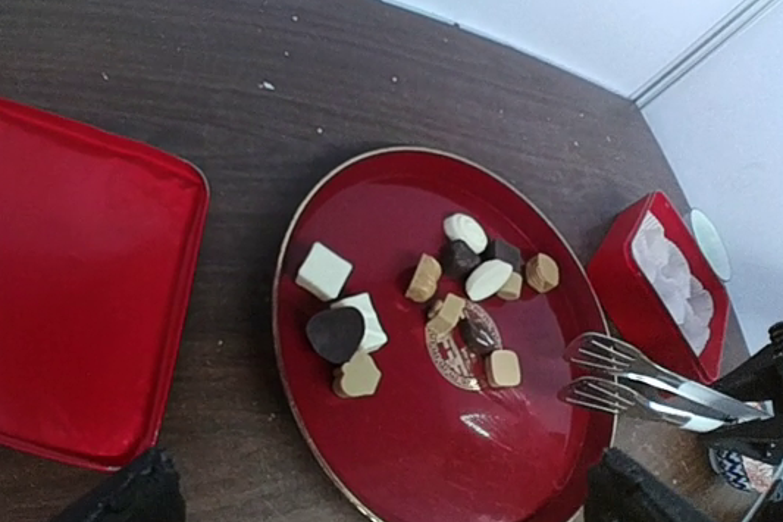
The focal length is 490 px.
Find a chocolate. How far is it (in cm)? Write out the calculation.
Pixel: (335, 330)
Edges: (307, 335), (363, 335)
Apparent size = 363 - 307 = 56 px
Real size ~ 3.1 cm
Depth = focal length * real size / apparent size = 490 * 3.1 / 56 = 27.1 cm
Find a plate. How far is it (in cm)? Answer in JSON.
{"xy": [470, 469], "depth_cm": 29.4}
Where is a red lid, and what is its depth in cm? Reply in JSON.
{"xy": [49, 230], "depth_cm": 23.2}
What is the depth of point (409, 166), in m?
0.388
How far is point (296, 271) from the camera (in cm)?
30.0
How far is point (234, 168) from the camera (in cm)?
31.8
